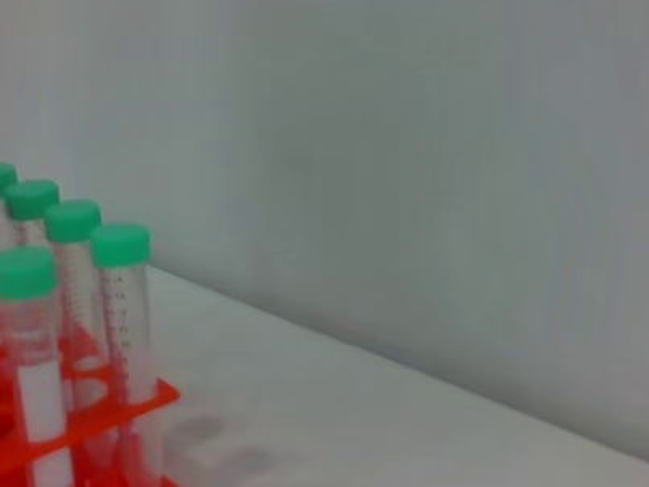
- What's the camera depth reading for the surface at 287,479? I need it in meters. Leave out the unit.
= 0.436
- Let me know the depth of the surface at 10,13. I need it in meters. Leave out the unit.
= 0.691
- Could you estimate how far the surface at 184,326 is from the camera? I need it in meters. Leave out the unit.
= 0.586
